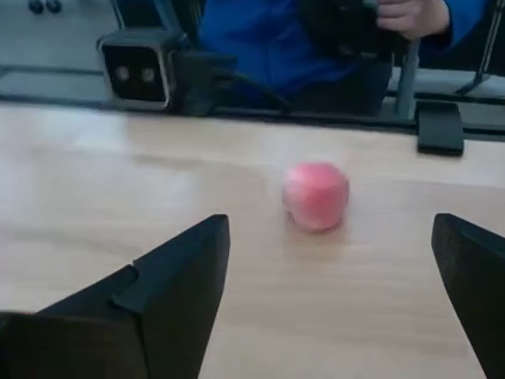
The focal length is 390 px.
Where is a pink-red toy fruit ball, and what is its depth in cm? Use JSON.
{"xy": [315, 191], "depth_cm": 16.3}
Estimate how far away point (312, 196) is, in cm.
16.4
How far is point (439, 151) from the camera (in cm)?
21.8
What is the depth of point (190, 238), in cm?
8.8
